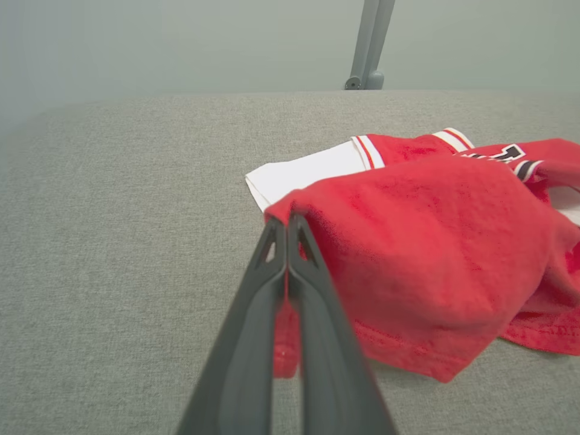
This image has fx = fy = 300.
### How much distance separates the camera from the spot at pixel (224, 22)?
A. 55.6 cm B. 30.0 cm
A. 55.6 cm

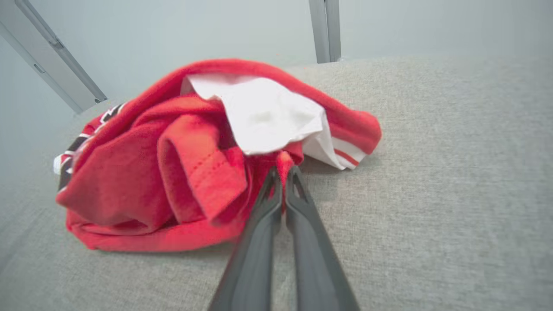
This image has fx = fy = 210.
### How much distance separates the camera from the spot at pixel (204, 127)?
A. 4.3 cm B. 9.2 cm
B. 9.2 cm

